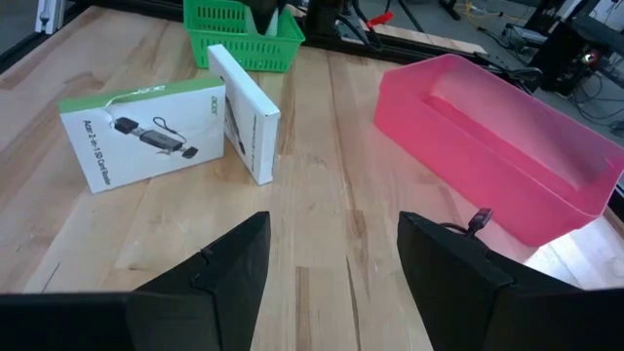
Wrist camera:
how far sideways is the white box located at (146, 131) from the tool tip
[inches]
left: 5.4
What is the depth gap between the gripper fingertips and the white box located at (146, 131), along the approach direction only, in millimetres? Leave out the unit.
144
